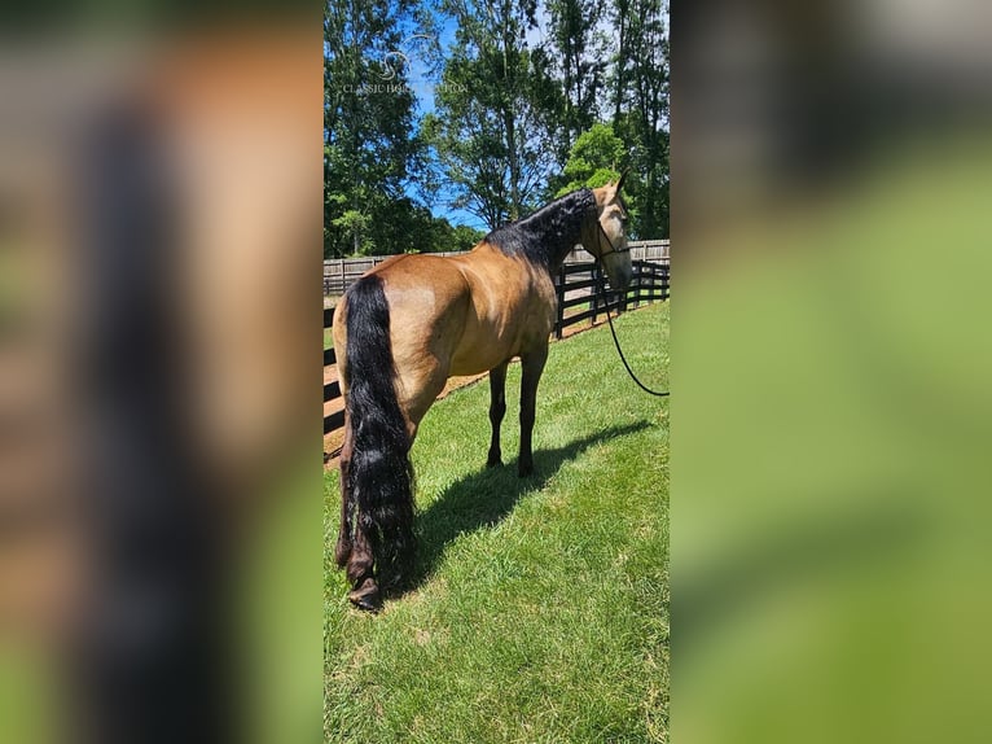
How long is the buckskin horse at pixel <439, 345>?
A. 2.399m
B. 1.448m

A

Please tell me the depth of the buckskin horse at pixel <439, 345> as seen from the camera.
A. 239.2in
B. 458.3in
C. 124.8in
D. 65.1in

C

